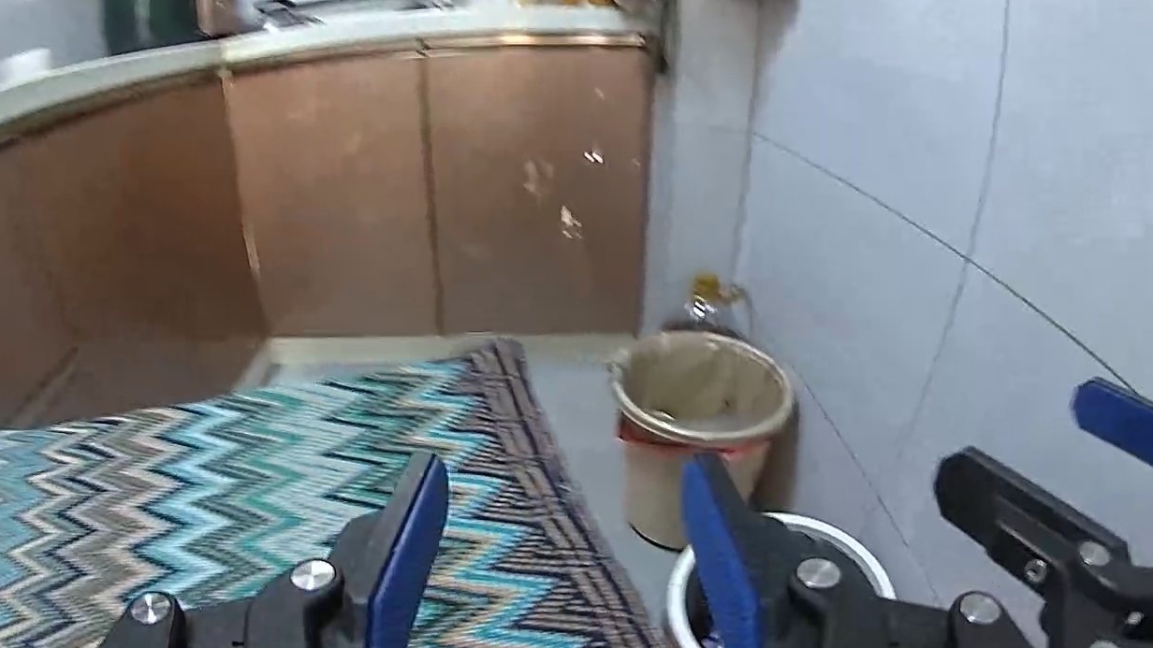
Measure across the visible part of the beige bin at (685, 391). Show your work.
Actual size ≈ 21.9 cm
Opposite edges: (625, 445), (784, 428)
Size in the image = √((784 - 625)² + (445 - 428)²) = 160 px
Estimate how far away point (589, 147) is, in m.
1.117
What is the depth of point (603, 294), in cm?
128.0
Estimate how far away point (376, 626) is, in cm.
7.0
